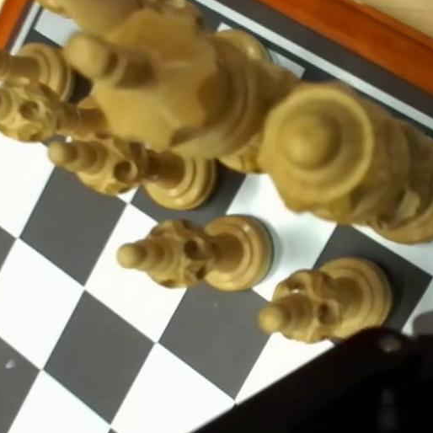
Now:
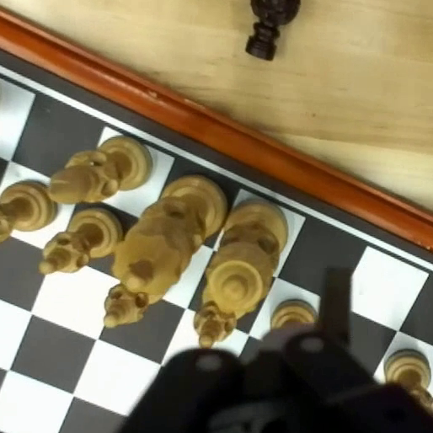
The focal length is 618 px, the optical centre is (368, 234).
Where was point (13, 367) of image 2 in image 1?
[48, 366]
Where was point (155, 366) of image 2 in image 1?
[226, 397]
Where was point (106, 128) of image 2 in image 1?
[223, 24]
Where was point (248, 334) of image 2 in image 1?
hidden
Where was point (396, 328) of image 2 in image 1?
out of view
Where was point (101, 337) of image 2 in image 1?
[161, 340]
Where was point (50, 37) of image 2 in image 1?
out of view
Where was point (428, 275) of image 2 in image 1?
out of view
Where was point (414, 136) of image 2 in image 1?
out of view
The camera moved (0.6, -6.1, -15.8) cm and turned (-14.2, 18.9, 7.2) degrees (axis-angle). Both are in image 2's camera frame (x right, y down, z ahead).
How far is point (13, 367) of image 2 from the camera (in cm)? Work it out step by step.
In image 1: (48, 366)
Lens distortion: small
Without the rotation = (48, 366) rotated by (14.2, -18.9, -7.2) degrees = (-242, 287)
Disparity in x = -242 - 13 = -255 px
Pixels from centre = -242 - 368 = -610 px
Depth = (focal length * move right - pixels from centre * move ahead) / disparity = (618 * 0.6 - (-610) * (-15.8)) / (-255) = (370.8 - 9638) / (-255) = -9267.2 / (-255) = 36.3 cm
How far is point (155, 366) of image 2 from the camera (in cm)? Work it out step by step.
In image 1: (226, 397)
Lens distortion: small
Without the rotation = (226, 397) rotated by (14.2, -18.9, -7.2) degrees = (11, 282)
Disparity in x = 11 - 155 = -144 px
Pixels from centre = 11 - 368 = -357 px
Depth = (focal length * move right - pixels from centre * move ahead) / disparity = (618 * 0.6 - (-357) * (-15.8)) / (-144) = (370.8 - 5640.6) / (-144) = -5269.8 / (-144) = 36.6 cm
